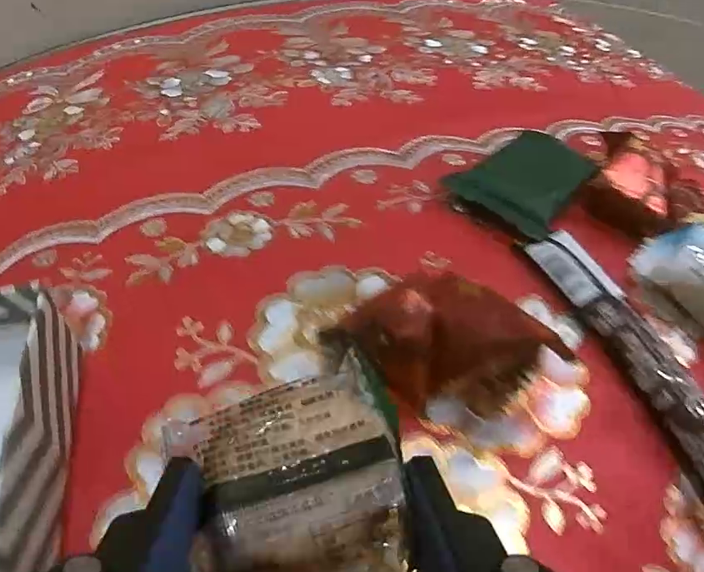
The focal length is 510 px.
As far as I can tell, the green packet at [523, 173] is 230 mm from the camera.
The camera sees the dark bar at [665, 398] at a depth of 151 mm.
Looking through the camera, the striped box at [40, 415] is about 117 mm away.
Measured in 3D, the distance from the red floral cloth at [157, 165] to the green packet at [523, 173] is 182 mm.
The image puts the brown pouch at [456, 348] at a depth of 138 mm.
